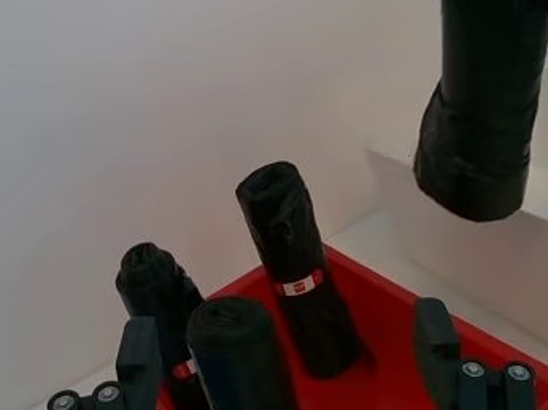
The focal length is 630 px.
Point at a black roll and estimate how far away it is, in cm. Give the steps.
Pixel: (245, 375)
Opposite edges: (206, 393), (286, 368)
Apparent size = sqrt((286 - 206)**2 + (393 - 368)**2) = 84 px
Real size ~ 3.8 cm
Depth = focal length * real size / apparent size = 630 * 3.8 / 84 = 28.5 cm
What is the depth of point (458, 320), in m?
0.377
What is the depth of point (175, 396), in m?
0.380
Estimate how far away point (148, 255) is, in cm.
36.6
